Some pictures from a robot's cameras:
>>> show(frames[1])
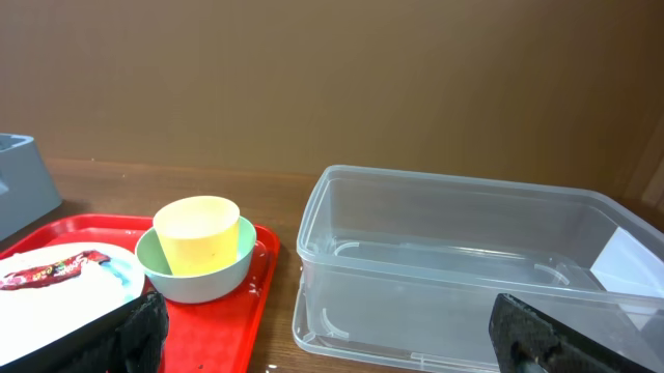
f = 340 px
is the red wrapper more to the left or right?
Left
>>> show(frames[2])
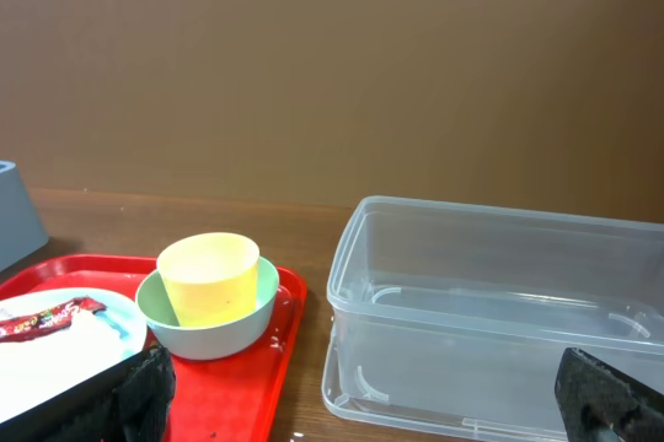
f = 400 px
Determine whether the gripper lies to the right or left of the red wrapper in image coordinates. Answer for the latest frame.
Right
